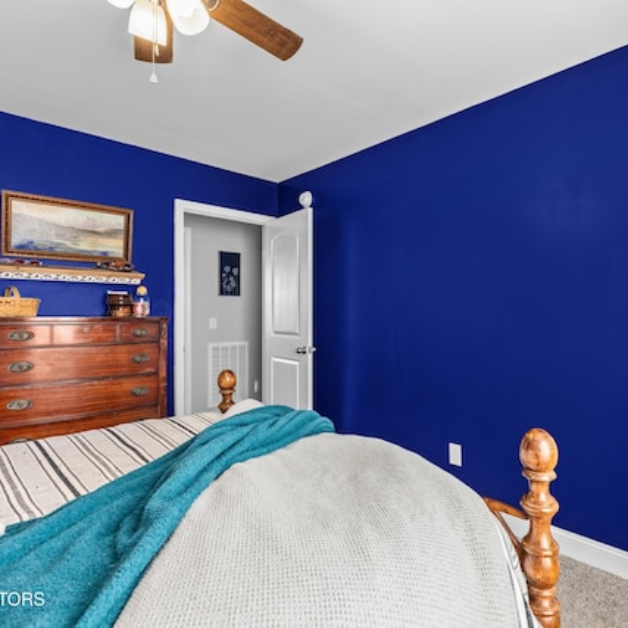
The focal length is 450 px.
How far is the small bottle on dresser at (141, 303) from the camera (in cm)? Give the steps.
Edge pixels: (141, 284), (141, 317)
Real size ≈ 23.7 cm
Size in pixels = 317 − 284 = 33 px
Depth = focal length × real size / size in pixels = 450 × 23.7 / 33 = 323.2 cm
